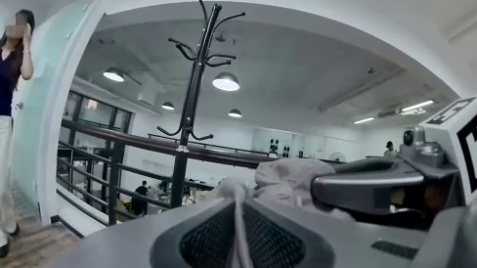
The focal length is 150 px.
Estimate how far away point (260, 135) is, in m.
6.28
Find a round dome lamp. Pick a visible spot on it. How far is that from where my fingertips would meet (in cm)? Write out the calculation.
Where the fingertips would meet: pixel (246, 194), depth ≈ 11.0 cm
Round dome lamp: pixel (226, 81), depth ≈ 259.6 cm
Ahead = object depth − fingertip depth = 259.6 − 11.0 = 248.6 cm
Right of the fingertips ≈ -18.2 cm
Down from the fingertips ≈ -87.1 cm
Straight-line distance = √(ahead² + right² + down²) = √(248.6² + (-18.2)² + (-87.1)²) = 264.0 cm
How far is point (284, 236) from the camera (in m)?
0.06
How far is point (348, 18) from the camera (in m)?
0.94
